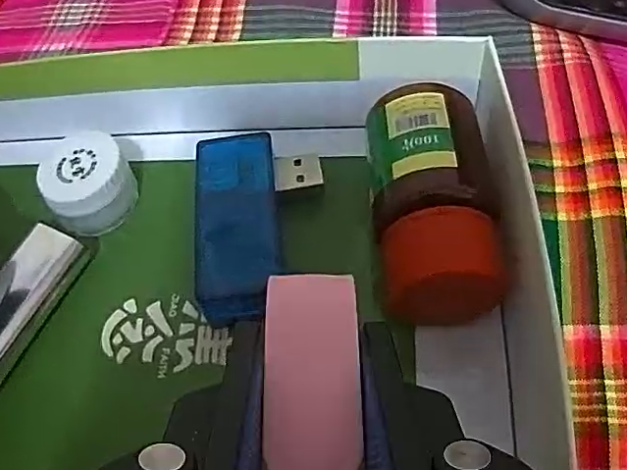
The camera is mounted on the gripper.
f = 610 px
**Question:** Which way should the camera turn, left or right, for the white cap near 88,188 to still be visible after whatever is at the centre of the current view has left the frame?
**Answer:** Left.

**Question:** If the arm reached for the image centre instead of the white cap near 88,188, which way would it need to shift to reach the white cap near 88,188, left or right?
**Answer:** Left.

**Question:** Which way should the red cap near 443,259 slide to get closer to the centre of the photo, left or right?
**Answer:** Left.

**Question:** Which side of the blue USB stick near 235,180, left or right in the camera view, faces away from the red cap near 443,259?
**Answer:** Left.

